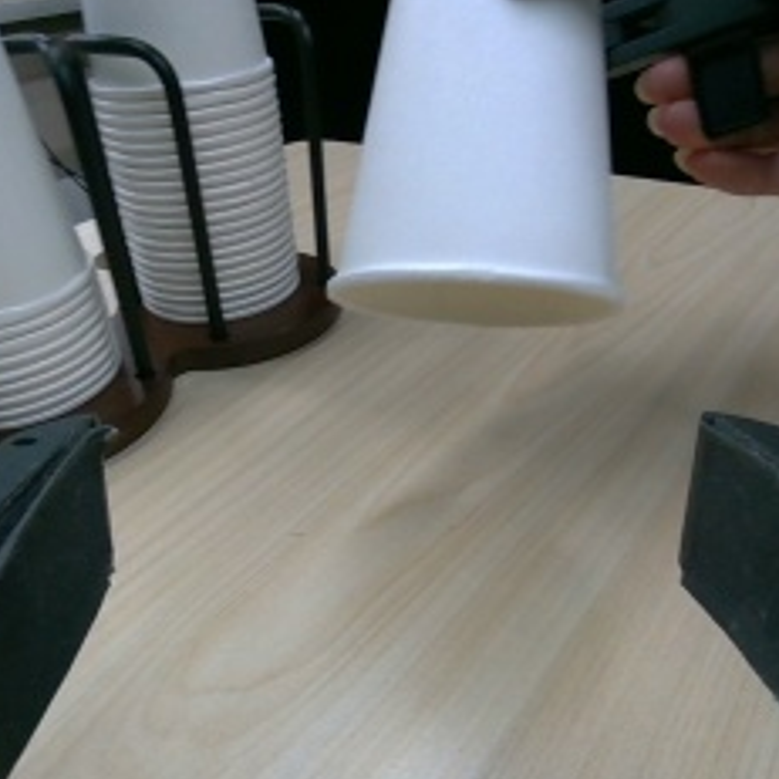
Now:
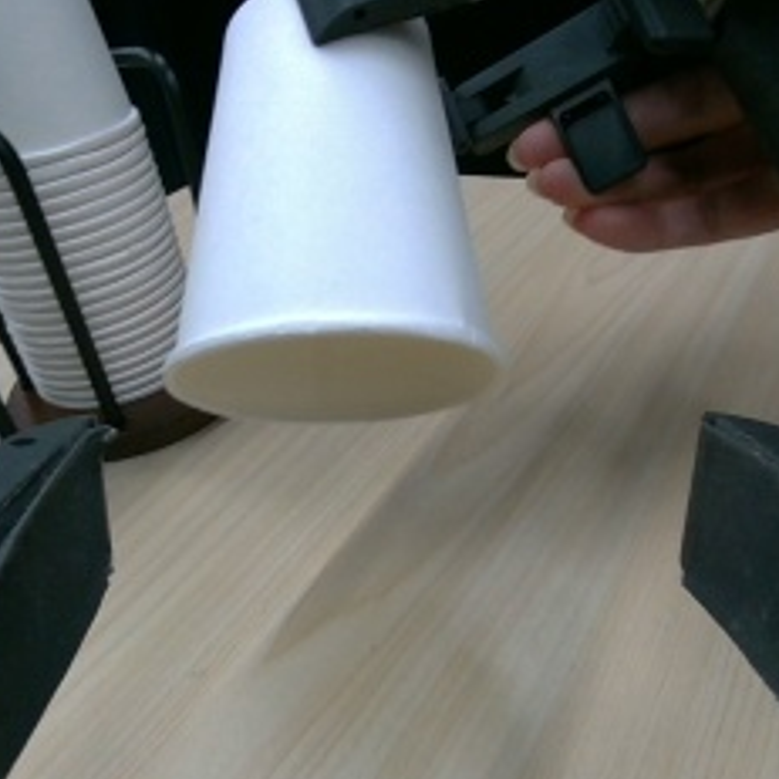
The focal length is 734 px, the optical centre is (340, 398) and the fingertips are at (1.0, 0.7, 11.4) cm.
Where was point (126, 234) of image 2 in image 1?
[249, 167]
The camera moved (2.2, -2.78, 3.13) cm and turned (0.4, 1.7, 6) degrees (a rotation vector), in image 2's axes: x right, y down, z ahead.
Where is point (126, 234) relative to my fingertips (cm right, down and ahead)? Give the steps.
Match in image 1: (249, 167)
Lens distortion: small
Without the rotation = (249, 167) rotated by (-0.4, -1.7, -6) degrees = (204, 183)
Disparity in x = 204 − 126 = 78 px
Pixels from centre = 204 − 340 = -136 px
Depth = (focal length × move right − pixels from centre × move ahead) ÷ disparity = (734 × 2.2 − (-136) × 3.13) ÷ 78 = (1614.8 − (-425.68)) ÷ 78 = 2040.48 ÷ 78 = 26.2 cm
Right of the camera = (x − centre x) × depth ÷ focal length = (126 − 340) × 26.2 ÷ 734 = -7.6 cm
Down from the camera = (y − centre y) × depth ÷ focal length = (234 − 398) × 26.2 ÷ 734 = -5.9 cm
Offset = (right, down, depth) − fingertips = (-7.6, -5.9, 26.2) − (1.0, 0.7, 11.4) = (-8.6, -6.6, 14.8) cm
If I closed now, would that point be between the fingertips? no
